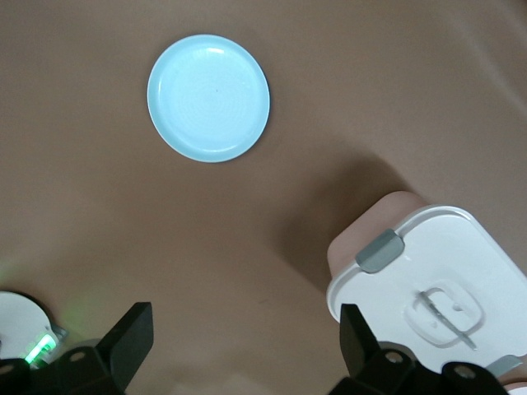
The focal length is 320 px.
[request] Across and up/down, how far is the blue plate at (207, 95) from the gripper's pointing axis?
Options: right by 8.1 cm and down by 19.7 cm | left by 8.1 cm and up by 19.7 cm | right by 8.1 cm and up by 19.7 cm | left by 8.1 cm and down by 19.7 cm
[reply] left by 8.1 cm and up by 19.7 cm
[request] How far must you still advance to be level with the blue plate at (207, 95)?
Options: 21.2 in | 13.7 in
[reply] 13.7 in
